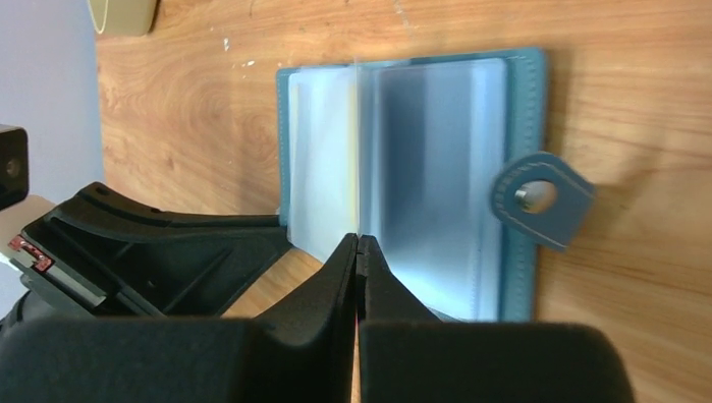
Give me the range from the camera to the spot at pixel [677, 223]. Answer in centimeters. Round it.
11 centimeters
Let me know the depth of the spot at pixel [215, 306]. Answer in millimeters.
258 millimeters
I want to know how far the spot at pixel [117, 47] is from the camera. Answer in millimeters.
569 millimeters
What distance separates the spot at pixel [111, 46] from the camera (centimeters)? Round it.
59 centimeters
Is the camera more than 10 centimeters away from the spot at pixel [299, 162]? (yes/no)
Yes
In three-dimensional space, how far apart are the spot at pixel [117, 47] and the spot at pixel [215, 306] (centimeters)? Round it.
46 centimeters
